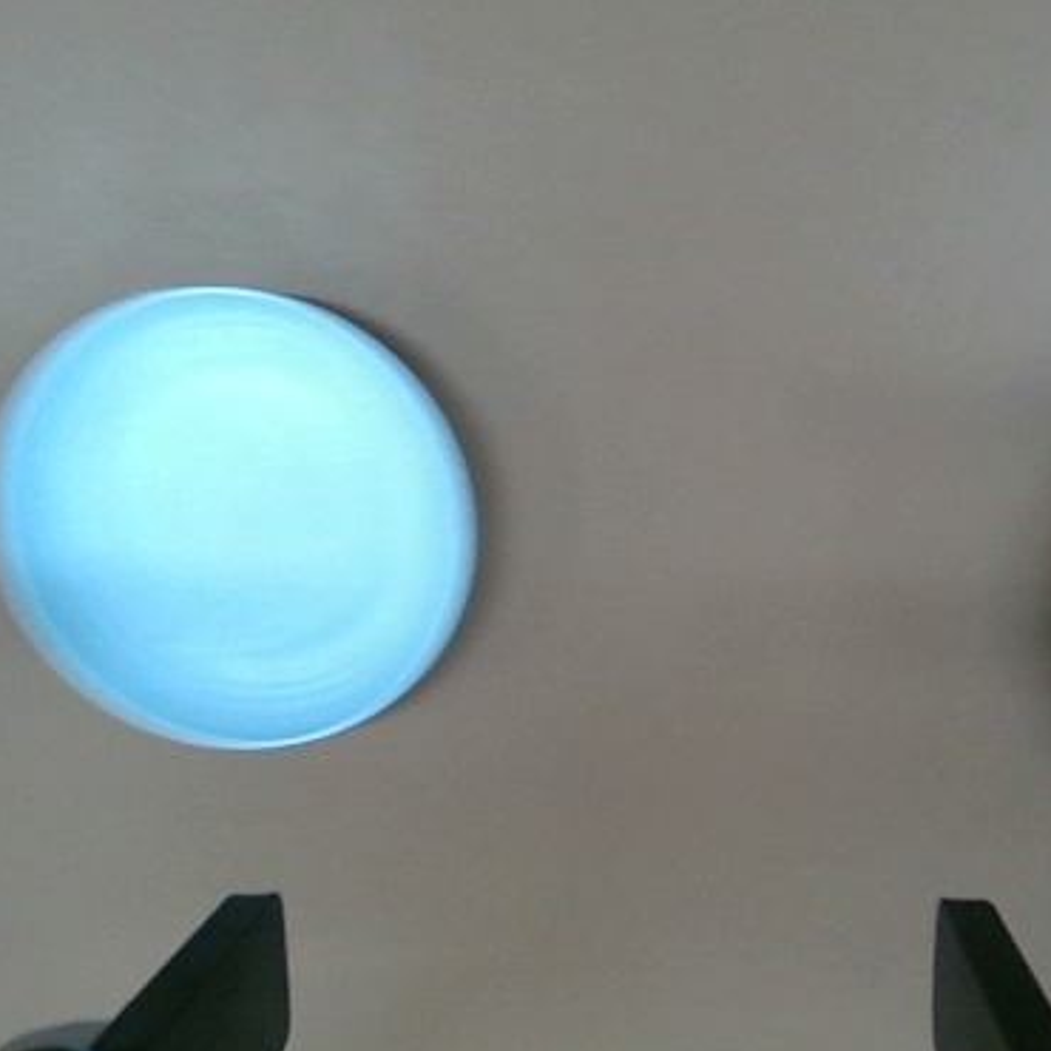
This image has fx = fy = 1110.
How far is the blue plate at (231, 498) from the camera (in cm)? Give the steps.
Physical size ≈ 19.6 cm
Opposite edges: (230, 288), (230, 745)
Apparent size = 745 − 288 = 457 px
Distance from the camera = focal length × physical size ÷ apparent size = 1110 × 19.6 ÷ 457 = 47.6 cm
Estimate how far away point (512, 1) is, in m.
0.438
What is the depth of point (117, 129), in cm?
44.5
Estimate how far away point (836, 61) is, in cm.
44.5
